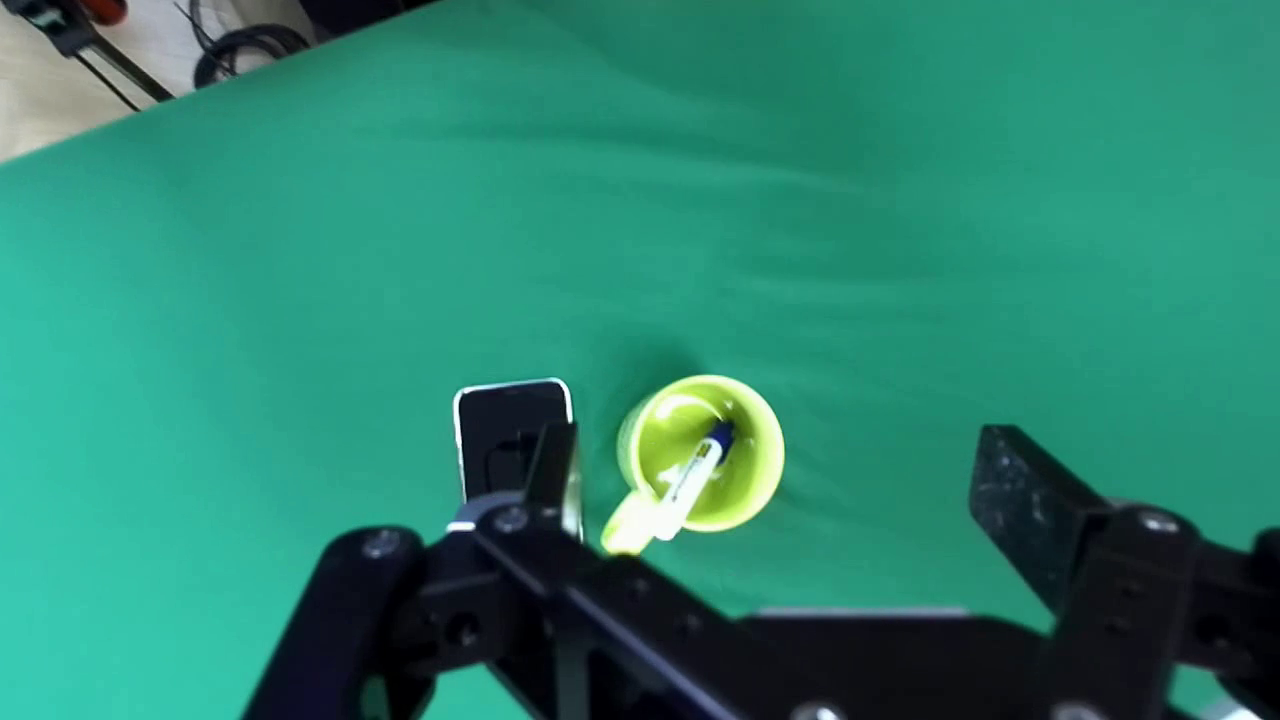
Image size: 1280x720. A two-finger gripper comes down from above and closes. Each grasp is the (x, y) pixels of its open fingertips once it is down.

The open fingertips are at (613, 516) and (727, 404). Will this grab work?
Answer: No

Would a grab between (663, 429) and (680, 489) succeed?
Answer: No

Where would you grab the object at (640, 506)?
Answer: [[652, 381], [692, 537]]

